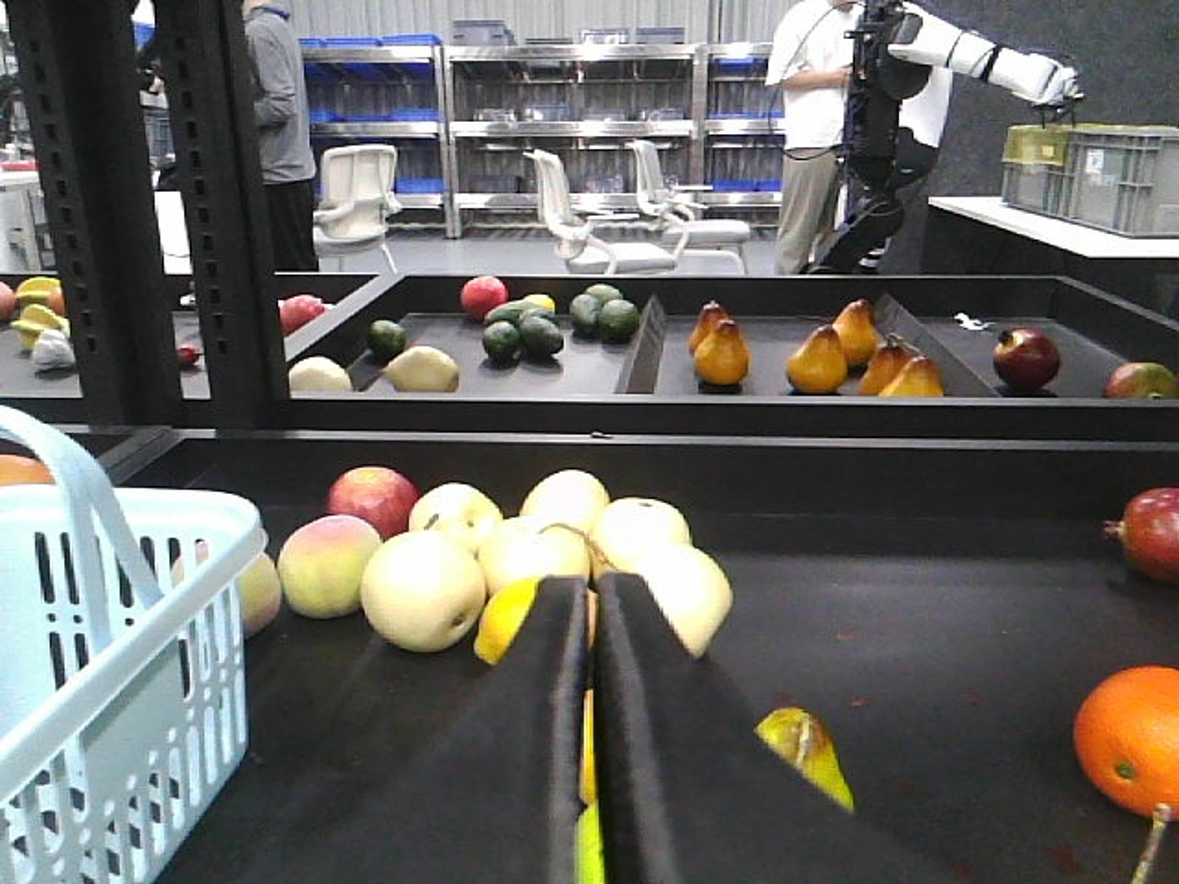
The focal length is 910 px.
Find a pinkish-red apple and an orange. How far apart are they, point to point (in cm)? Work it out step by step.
Pinkish-red apple: at (485, 293), depth: about 156.8 cm
Orange: at (1128, 722), depth: about 47.9 cm
Difference across the image: about 58.6 cm
Depth difference = 156.8 - 47.9 = 108.9 cm
Straight-line distance = sqrt(difference across the image^2 + depth difference^2) = sqrt(58.6^2 + 108.9^2) = 123.7 cm
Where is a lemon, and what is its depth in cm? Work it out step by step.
Position in the image: (505, 612)
Edge pixels: (482, 657), (522, 578)
Span in pixels = sqrt((522 - 482)^2 + (657 - 578)^2) = 89 px
Actual span: about 5.8 cm
Depth = focal length * actual span / span in pixels = 910 * 5.8 / 89 = 59.3 cm
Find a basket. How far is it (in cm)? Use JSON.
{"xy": [120, 643], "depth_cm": 38.2}
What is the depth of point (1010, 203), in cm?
265.5
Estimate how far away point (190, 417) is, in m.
0.982
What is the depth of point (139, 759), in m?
0.420
